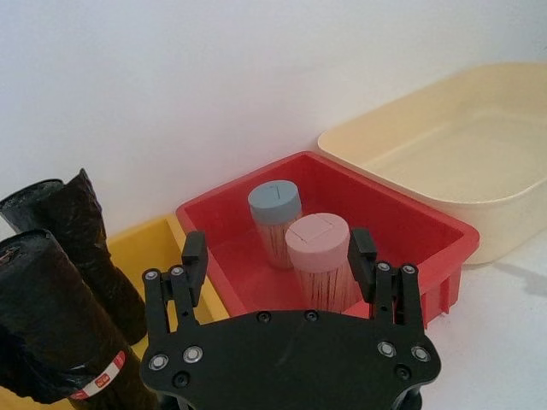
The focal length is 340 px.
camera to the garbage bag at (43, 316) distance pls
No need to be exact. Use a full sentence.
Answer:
From where the picture was taken, the garbage bag at (43, 316) is about 17 cm away.
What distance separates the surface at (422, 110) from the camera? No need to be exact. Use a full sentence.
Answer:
The surface at (422, 110) lies at roughly 50 cm from the camera.
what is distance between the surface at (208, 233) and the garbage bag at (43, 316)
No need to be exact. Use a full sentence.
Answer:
Measured in 3D, the distance from the surface at (208, 233) to the garbage bag at (43, 316) is 24 cm.
